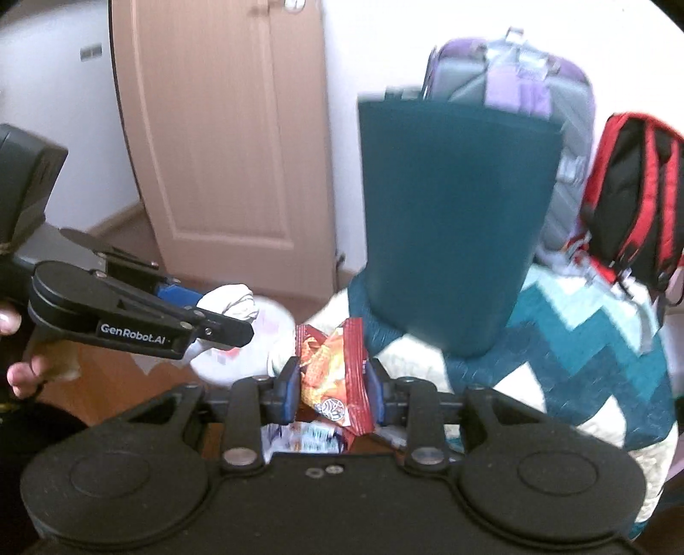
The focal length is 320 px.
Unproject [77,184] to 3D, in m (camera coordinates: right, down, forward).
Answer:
(-1.651, -0.679, 1.443)

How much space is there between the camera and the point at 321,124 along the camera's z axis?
70.9cm

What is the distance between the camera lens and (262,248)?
39.58 inches

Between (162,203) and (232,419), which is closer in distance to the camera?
(232,419)

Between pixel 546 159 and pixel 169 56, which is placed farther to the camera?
pixel 169 56

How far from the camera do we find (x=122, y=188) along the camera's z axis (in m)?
1.732

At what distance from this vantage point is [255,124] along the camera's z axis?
74.5cm

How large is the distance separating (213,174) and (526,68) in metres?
0.859

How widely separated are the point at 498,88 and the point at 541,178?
0.270 metres

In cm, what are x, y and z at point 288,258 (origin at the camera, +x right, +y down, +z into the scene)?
(-15.2, -10.1, 100.2)

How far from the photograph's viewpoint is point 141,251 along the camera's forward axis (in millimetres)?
1417

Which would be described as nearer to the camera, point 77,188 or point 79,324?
point 79,324

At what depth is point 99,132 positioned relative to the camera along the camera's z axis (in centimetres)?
141.5

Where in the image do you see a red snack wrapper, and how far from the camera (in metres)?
(331, 371), 0.133 metres

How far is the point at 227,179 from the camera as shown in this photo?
0.879 metres

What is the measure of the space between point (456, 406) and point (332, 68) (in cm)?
85.7

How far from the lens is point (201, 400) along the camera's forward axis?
3.27 inches

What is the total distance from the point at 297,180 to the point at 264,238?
238 mm
